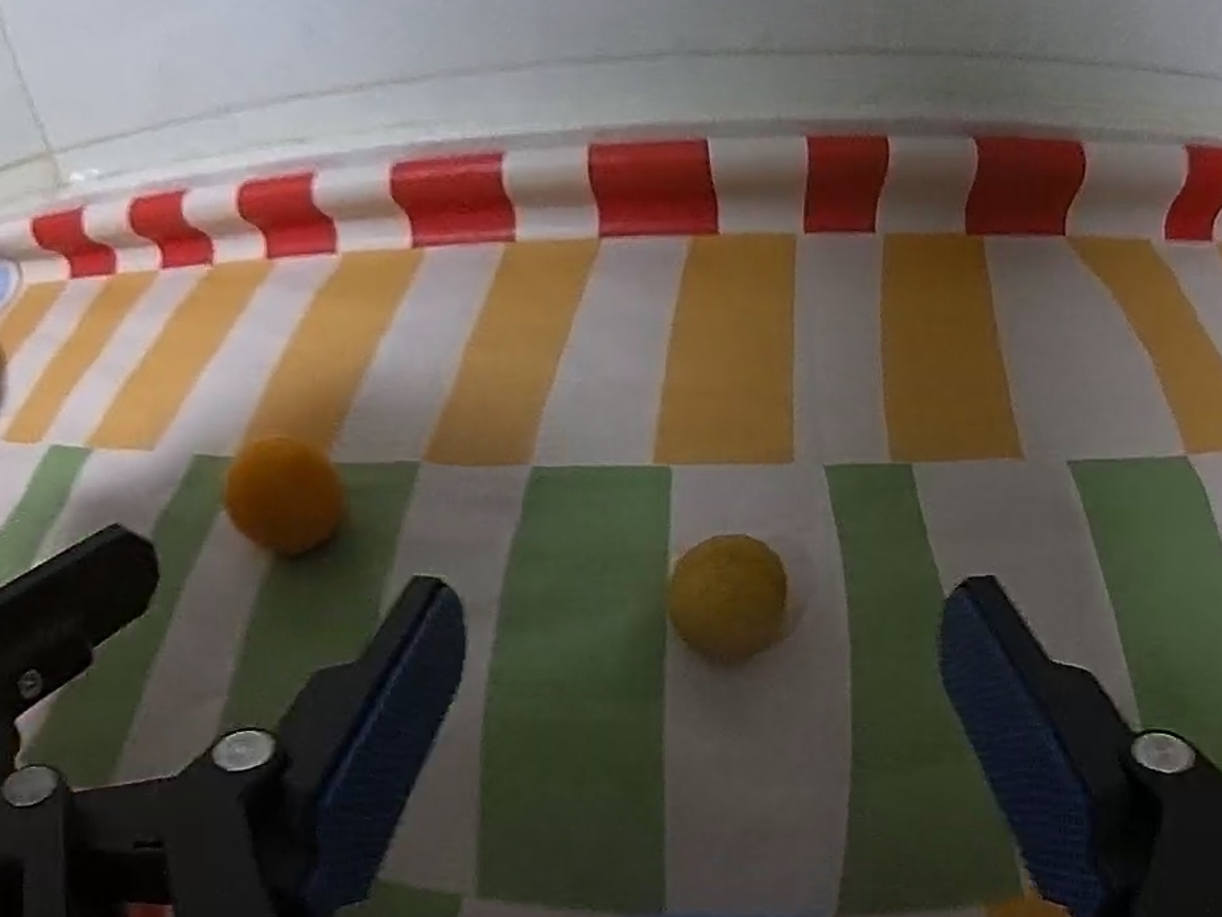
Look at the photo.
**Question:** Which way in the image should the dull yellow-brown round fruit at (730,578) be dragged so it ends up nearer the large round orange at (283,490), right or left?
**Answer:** Left.

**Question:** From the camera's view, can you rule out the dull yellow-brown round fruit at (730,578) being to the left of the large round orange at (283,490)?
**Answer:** Yes.

